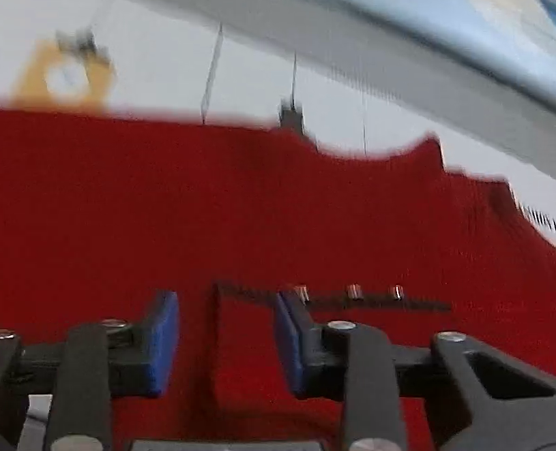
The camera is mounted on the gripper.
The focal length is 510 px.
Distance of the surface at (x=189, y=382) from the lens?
24.4 centimetres
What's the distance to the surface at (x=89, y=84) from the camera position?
31.6 centimetres
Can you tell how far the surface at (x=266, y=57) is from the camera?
40.4 centimetres
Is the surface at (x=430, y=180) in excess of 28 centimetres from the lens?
Yes
